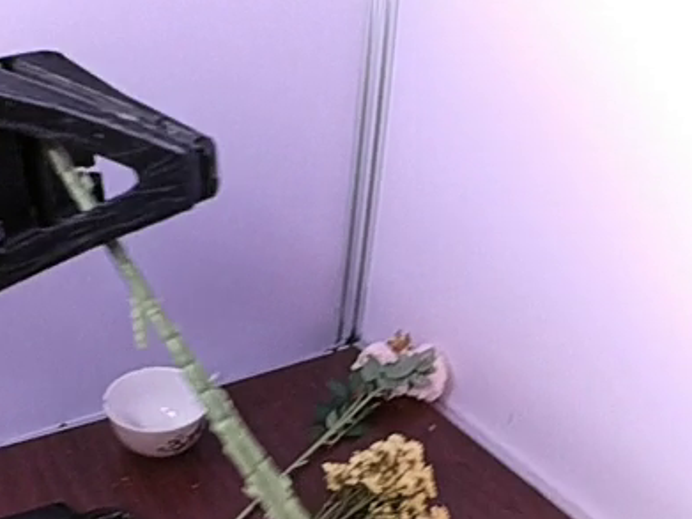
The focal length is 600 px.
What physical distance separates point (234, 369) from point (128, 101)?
725 millimetres

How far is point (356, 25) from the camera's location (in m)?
0.752

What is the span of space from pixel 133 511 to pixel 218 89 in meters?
0.470

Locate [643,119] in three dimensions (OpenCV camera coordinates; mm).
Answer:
(287, -138, 523)

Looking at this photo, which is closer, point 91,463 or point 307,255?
point 91,463

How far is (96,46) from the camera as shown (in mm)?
557

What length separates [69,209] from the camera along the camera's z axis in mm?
165

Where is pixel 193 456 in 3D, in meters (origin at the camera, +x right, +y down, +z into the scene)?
(-0.166, 0.216, 0.622)

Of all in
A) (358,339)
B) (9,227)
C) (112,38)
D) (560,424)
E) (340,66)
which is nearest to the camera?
(9,227)

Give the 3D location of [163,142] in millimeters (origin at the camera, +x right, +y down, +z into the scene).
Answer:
(-42, -28, 134)

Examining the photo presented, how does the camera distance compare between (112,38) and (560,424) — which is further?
(560,424)

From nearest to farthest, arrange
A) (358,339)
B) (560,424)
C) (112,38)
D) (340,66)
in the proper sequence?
(112,38), (560,424), (340,66), (358,339)

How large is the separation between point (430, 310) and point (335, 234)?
0.585 ft

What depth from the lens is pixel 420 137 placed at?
765 millimetres

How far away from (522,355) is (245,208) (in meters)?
0.385

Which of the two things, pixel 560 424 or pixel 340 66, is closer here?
pixel 560 424

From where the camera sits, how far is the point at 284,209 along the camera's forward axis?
2.598ft

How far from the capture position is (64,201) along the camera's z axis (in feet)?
0.535

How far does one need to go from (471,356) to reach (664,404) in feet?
0.873

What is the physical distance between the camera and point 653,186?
52.5 centimetres

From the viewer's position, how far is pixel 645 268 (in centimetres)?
54.4

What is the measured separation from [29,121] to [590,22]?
569mm

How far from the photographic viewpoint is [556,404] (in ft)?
2.123
